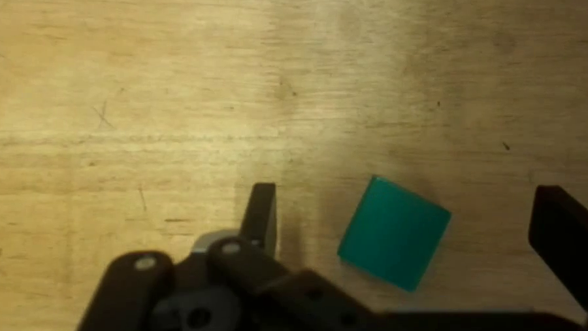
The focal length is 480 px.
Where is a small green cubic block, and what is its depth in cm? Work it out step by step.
Position in the image: (394, 234)
Edge pixels: (373, 277), (413, 192)
Apparent size = sqrt((413 - 373)**2 + (277 - 192)**2) = 94 px
Actual size ~ 3.5 cm
Depth = focal length * actual size / apparent size = 480 * 3.5 / 94 = 17.9 cm
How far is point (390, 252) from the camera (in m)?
0.178
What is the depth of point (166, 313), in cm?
10.5
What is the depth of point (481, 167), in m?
0.199
